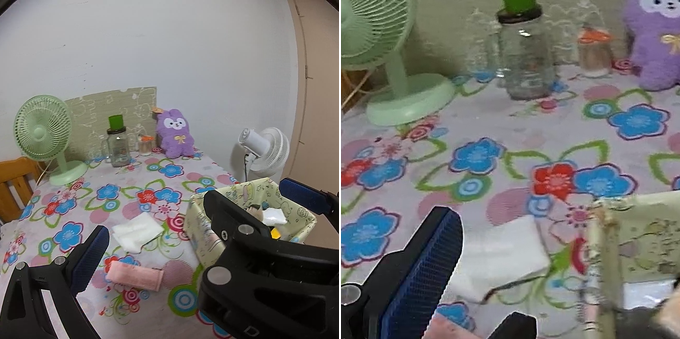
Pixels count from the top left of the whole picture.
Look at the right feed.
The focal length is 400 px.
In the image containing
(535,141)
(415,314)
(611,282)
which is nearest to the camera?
(415,314)

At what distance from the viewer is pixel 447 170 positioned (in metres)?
0.507

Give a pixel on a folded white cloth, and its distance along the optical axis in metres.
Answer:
(505, 253), 0.340 metres

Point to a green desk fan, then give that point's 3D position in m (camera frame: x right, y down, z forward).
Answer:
[358,25], at (-0.225, -0.192, 0.513)

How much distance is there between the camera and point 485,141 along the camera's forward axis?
21.41 inches

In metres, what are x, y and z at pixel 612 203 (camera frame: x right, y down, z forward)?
(0.066, 0.023, 0.254)

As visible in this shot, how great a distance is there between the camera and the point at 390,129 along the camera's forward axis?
2.087ft

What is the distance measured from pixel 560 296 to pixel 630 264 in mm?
71

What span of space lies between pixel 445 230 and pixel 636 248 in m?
0.194

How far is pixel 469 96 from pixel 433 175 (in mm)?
222

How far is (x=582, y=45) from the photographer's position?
62.1 cm

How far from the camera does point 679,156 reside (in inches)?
16.96

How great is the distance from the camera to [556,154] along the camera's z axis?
48.9cm

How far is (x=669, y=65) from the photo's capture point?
542 mm

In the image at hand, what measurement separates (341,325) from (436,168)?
0.445 metres

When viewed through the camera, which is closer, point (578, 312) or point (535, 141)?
point (578, 312)

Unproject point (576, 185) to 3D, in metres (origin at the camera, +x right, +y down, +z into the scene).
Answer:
(0.071, 0.018, 0.432)

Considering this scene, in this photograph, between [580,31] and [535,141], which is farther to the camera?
[580,31]

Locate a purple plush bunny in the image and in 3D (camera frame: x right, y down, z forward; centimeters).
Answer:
(672, 37), at (23.7, -19.4, 53.3)

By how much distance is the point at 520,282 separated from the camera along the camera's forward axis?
34.2 centimetres
